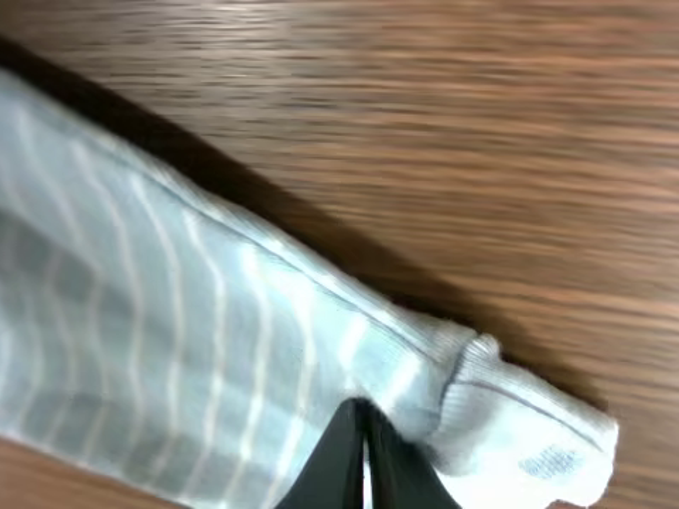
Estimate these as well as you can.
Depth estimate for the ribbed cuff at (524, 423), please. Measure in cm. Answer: Approximately 7.8 cm.
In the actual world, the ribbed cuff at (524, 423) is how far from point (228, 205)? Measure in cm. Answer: approx 6.4 cm
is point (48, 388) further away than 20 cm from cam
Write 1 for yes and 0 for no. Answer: 0
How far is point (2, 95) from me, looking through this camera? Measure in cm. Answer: 8.4 cm from the camera.
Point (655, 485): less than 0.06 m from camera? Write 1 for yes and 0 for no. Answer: 0
